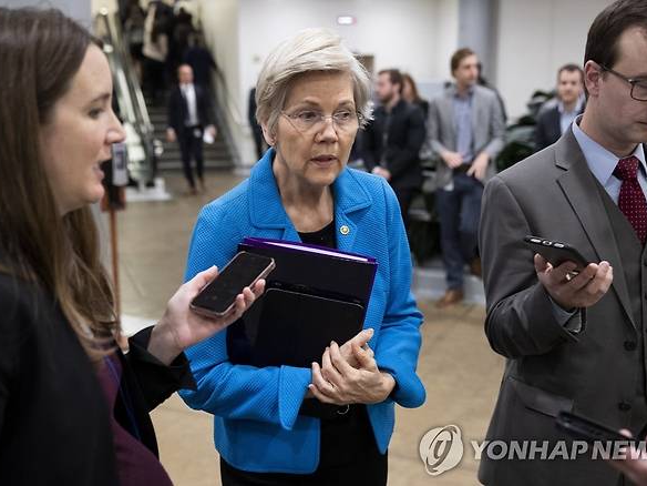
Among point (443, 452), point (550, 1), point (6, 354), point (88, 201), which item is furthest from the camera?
point (550, 1)

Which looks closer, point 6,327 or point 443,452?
point 6,327

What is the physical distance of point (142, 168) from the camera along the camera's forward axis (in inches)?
530

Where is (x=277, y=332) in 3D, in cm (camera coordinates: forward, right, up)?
(179, -10, -20)

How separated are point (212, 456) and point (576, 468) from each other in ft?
8.03

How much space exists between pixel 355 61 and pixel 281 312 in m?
0.60

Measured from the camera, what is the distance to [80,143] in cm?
122

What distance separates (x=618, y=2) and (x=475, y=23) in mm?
10232

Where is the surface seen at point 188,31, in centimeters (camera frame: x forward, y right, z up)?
(1600, -270, 424)

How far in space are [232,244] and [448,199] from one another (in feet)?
15.8

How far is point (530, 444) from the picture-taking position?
1.87 m

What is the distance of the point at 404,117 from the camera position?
21.9ft

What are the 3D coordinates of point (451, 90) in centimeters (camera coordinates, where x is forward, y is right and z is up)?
(665, 106, 127)

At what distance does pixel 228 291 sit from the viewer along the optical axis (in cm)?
152

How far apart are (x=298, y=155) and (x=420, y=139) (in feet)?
16.2

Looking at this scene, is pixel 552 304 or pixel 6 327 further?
pixel 552 304

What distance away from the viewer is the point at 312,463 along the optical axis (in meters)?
1.81

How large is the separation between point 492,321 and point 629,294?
310 millimetres

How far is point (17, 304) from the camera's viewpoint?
1073 mm

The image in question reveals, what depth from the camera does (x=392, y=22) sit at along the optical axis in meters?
16.1

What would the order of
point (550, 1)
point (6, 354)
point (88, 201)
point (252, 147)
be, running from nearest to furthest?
point (6, 354) < point (88, 201) < point (550, 1) < point (252, 147)

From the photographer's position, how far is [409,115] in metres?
6.68

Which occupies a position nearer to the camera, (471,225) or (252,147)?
(471,225)
